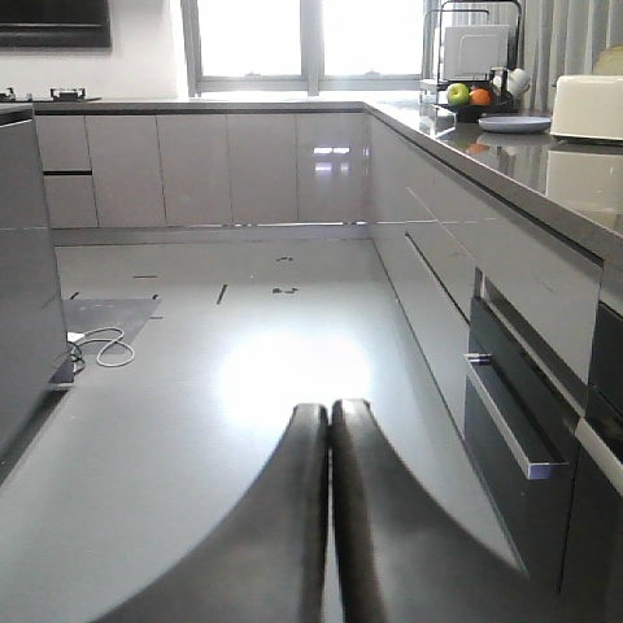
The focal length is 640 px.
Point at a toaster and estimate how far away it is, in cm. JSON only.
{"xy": [597, 109], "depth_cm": 147.6}
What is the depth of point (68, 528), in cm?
142.5
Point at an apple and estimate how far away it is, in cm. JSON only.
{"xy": [456, 91], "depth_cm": 208.7}
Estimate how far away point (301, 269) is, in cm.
322.0
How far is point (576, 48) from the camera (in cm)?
224.0
